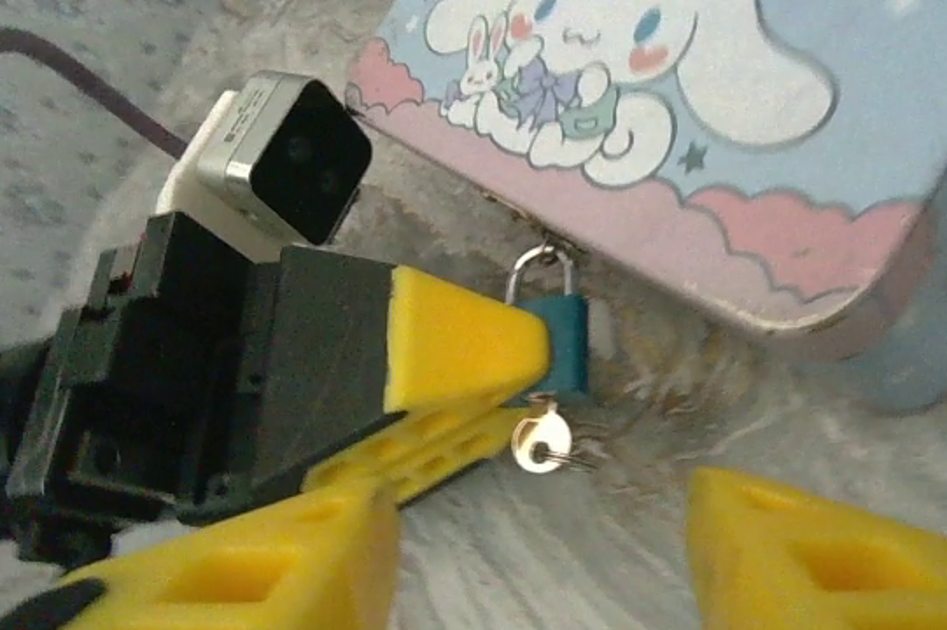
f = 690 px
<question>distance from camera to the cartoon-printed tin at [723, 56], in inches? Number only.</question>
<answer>5.0</answer>
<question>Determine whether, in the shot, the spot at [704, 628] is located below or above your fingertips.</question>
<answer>below</answer>
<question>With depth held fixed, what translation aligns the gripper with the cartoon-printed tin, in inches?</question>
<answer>right 1.4 / up 2.0</answer>
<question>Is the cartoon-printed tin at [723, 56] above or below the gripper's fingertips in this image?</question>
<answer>above</answer>
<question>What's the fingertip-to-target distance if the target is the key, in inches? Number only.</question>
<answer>2.9</answer>
